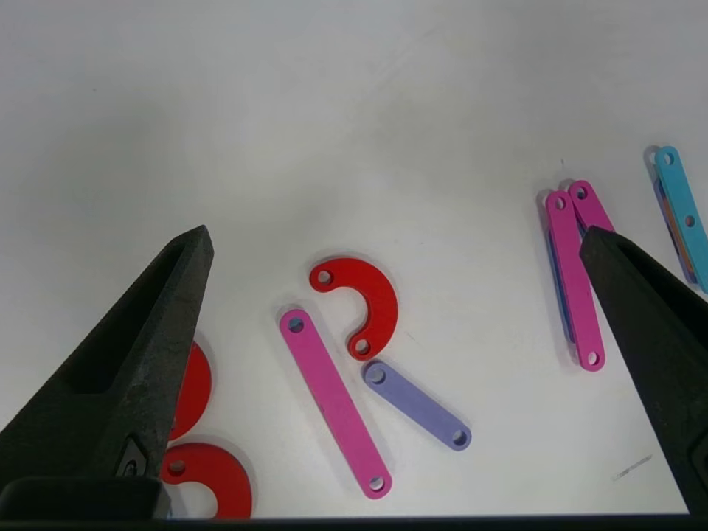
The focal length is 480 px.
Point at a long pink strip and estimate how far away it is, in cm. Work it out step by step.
Pixel: (563, 223)
Opposite edges: (555, 191), (594, 371)
Size in pixels = sqrt((594 - 555)**2 + (371 - 191)**2) = 184 px
True size ~ 13.1 cm
Distance from the camera = focal length * true size / size in pixels = 480 * 13.1 / 184 = 34.2 cm
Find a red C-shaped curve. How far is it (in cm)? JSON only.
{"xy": [346, 271], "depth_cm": 30.7}
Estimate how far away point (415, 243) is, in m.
0.322
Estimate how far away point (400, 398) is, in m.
0.310
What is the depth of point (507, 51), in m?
0.345
